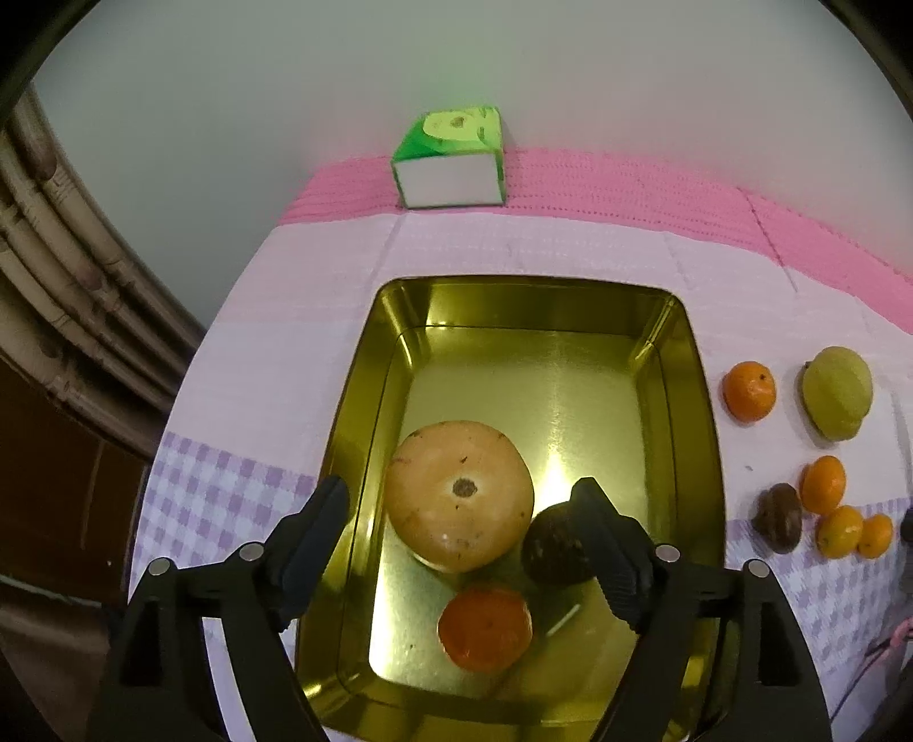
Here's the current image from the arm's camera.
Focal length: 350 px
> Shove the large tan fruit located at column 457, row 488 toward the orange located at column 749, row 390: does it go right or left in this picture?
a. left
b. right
b. right
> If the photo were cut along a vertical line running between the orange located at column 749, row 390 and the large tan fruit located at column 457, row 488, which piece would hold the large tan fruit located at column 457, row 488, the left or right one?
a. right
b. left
b. left
